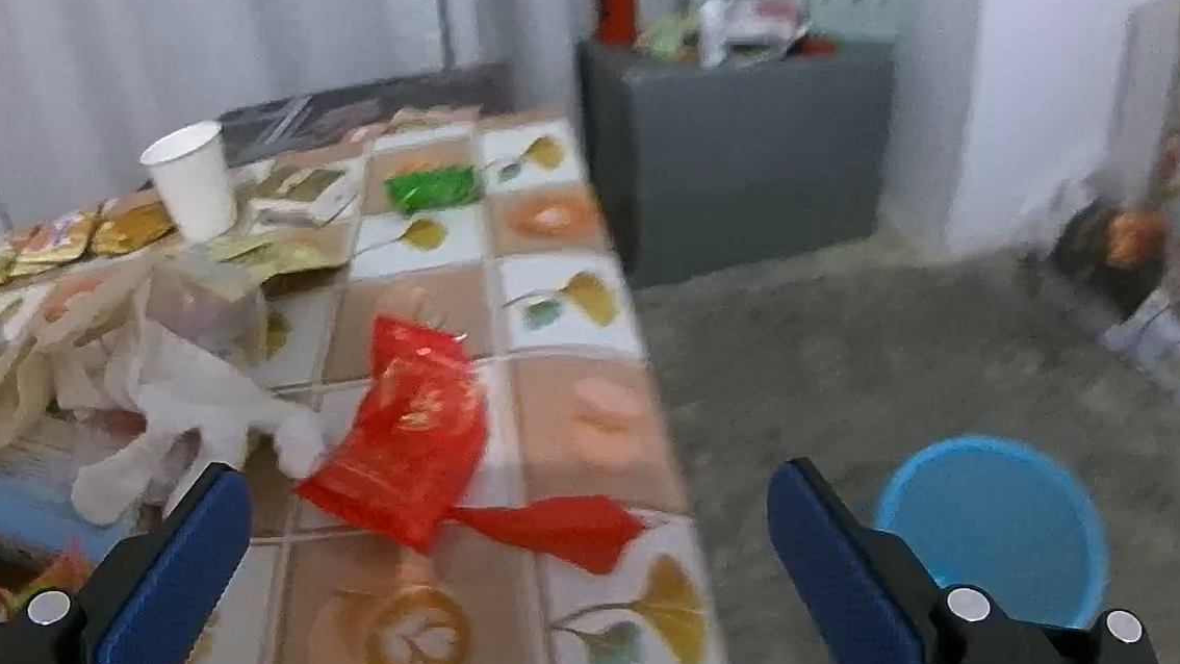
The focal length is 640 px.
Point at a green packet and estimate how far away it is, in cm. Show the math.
Pixel: (445, 186)
Opposite edges: (390, 196), (478, 181)
Apparent span = sqrt((478 - 390)^2 + (196 - 181)^2) = 89 px
Real span ≈ 6.7 cm
Depth = focal length * real span / apparent span = 640 * 6.7 / 89 = 48.2 cm
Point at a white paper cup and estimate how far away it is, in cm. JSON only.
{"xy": [185, 163], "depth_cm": 45.2}
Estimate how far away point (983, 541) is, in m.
0.527
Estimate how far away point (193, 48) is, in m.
1.084
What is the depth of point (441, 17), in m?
1.038
